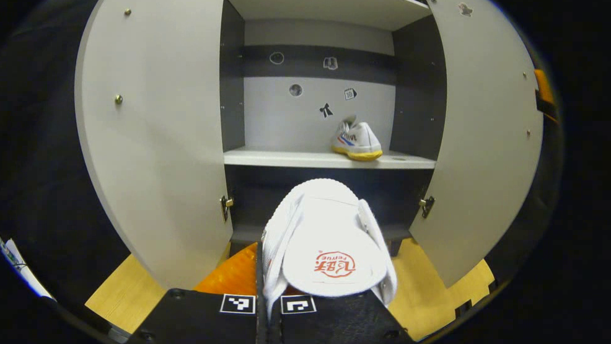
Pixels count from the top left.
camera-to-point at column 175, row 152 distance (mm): 198
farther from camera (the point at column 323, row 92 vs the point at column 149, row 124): point at column 323, row 92
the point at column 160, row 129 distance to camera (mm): 161
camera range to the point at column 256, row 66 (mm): 480
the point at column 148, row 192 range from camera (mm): 152
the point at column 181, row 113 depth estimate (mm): 198
